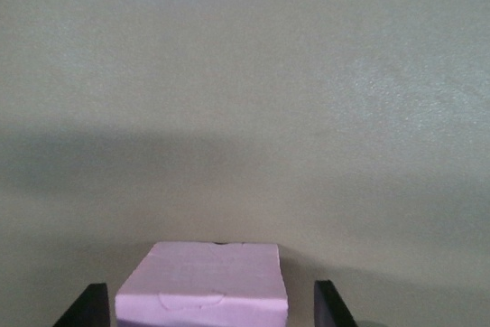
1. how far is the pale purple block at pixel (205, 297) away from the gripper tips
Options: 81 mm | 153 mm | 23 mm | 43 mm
43 mm
